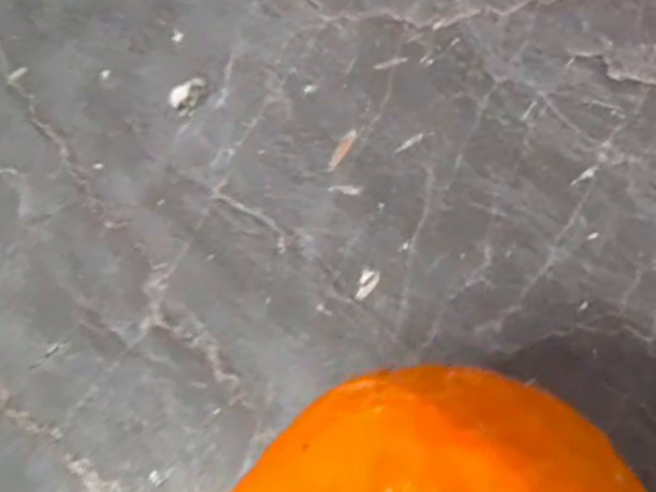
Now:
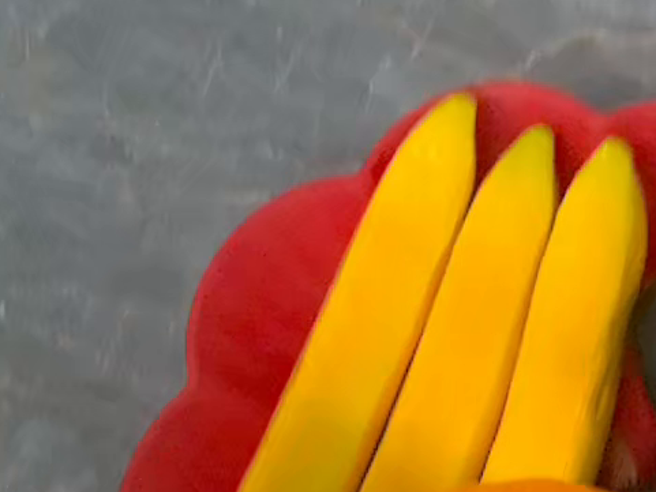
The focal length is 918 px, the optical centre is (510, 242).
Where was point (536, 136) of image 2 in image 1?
out of view
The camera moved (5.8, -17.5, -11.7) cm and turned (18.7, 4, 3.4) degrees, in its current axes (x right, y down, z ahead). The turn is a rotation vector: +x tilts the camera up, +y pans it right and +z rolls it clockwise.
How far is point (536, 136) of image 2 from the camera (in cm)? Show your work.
Match in image 1: out of view, so can't triangulate
Depth ≈ 31.6 cm
